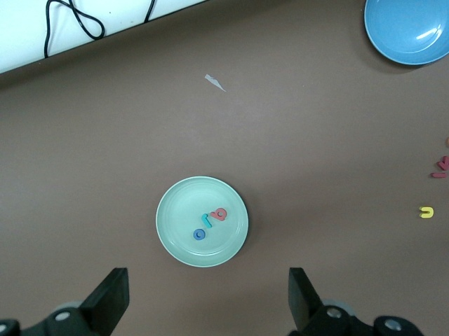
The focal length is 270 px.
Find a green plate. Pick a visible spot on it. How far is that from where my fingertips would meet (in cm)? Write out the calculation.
Where the fingertips would meet: at (209, 273), depth ≈ 16.4 cm
Green plate: at (195, 196), depth ≈ 59.1 cm
Forward = object depth - fingertip depth = 59.1 - 16.4 = 42.7 cm
Right of the fingertips ≈ -5.7 cm
Down from the fingertips ≈ -0.7 cm
Total distance = √(forward² + right² + down²) = √(42.7² + (-5.7)² + (-0.7)²) = 43.1 cm
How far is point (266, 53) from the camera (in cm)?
55.9
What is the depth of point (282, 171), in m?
0.578
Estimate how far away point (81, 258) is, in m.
0.626
